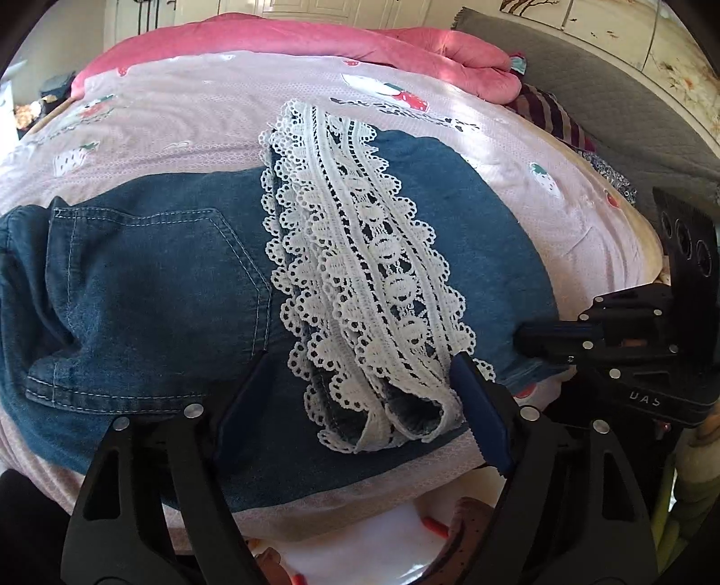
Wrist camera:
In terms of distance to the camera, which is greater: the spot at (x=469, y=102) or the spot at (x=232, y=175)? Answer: the spot at (x=469, y=102)
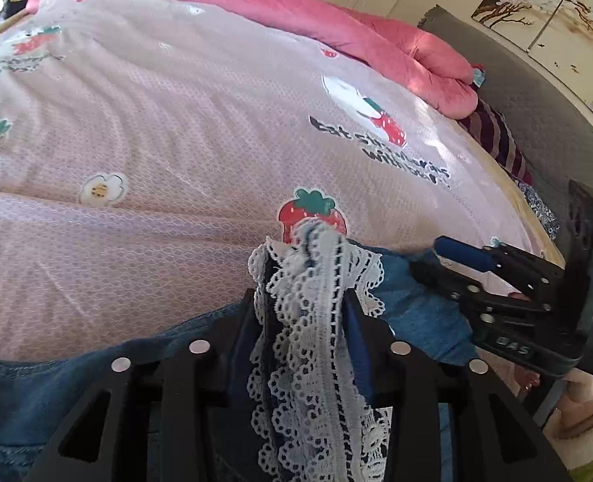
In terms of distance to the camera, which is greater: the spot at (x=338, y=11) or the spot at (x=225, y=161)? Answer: the spot at (x=338, y=11)
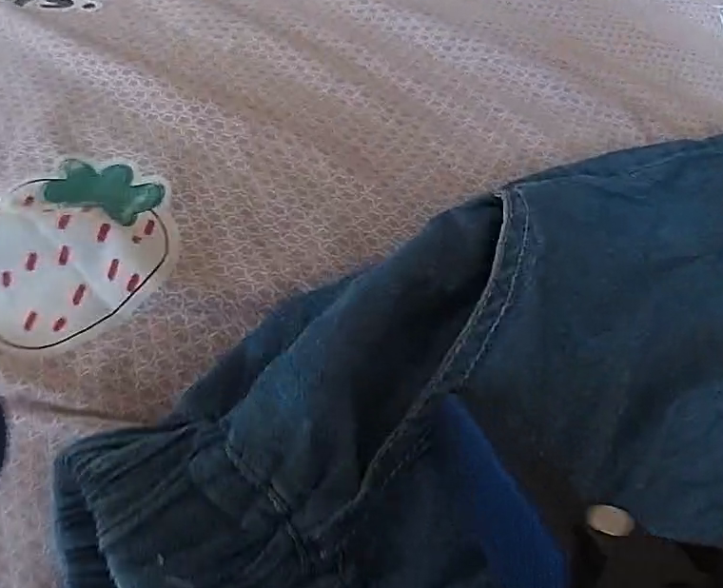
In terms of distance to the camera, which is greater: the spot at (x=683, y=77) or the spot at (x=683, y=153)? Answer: the spot at (x=683, y=77)
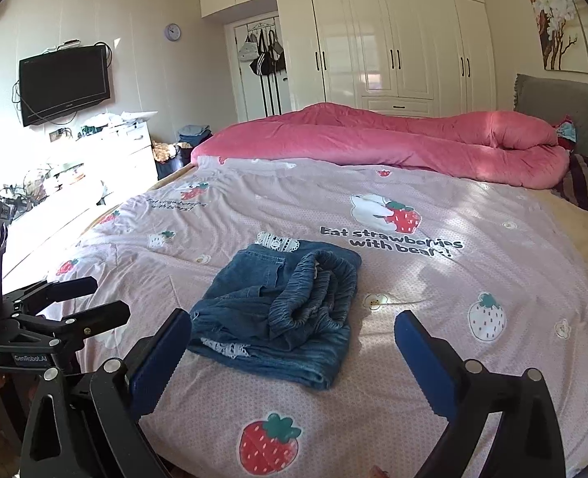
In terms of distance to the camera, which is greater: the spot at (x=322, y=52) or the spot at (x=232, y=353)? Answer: the spot at (x=322, y=52)
